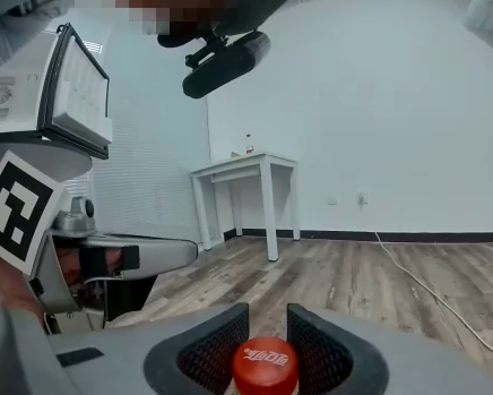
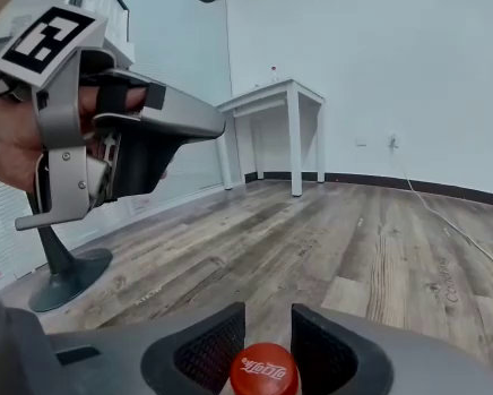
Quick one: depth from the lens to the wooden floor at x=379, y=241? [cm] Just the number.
48.0
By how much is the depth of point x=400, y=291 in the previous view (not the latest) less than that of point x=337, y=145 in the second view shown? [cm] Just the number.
82.8
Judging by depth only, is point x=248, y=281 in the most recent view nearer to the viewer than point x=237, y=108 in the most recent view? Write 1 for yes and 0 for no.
1
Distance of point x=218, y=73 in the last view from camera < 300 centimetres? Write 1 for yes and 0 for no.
1
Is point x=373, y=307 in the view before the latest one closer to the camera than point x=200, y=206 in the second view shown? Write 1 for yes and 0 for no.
1
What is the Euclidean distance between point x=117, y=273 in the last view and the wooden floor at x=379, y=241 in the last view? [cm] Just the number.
95.6
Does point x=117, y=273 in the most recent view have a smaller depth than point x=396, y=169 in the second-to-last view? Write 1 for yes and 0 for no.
1
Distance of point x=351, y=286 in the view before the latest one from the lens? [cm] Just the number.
66.7
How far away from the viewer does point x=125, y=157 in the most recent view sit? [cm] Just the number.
13.7
